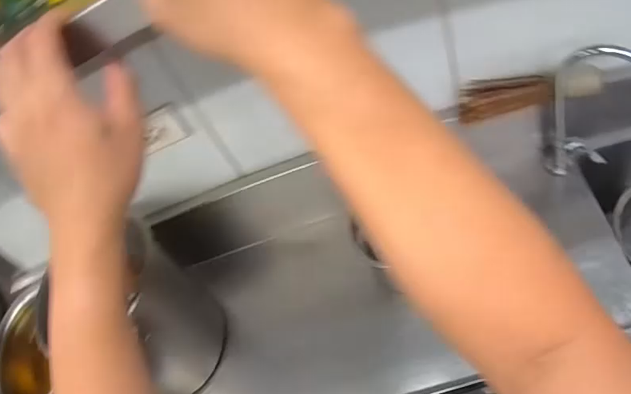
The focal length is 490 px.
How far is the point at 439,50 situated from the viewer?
2.356ft

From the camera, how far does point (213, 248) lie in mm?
1136

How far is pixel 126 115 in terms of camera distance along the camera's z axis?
0.313 m

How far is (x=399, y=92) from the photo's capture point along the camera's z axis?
25.7cm

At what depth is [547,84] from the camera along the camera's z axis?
2.362ft

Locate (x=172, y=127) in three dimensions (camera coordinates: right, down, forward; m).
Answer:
(-0.233, -0.115, 0.771)

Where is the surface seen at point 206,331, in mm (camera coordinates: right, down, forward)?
(-196, 228, 824)

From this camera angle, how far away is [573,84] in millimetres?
683

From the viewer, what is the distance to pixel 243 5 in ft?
0.794

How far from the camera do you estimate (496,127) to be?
807 millimetres

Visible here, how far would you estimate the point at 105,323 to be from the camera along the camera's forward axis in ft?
0.868

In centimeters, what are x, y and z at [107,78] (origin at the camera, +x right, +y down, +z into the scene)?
(-15.1, -8.6, 32.3)
